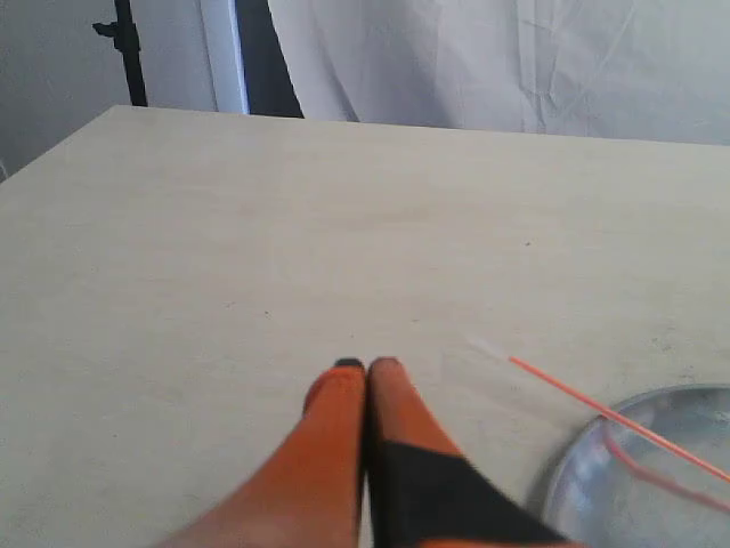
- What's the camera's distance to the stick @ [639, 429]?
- About 0.307 m
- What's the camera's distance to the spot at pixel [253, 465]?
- About 0.297 m
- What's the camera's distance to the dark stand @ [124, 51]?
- About 0.768 m
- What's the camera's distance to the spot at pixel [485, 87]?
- About 0.763 m
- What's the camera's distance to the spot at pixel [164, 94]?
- About 1.075 m
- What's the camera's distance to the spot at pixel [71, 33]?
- About 0.984 m
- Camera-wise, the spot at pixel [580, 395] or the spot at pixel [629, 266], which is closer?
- The spot at pixel [580, 395]
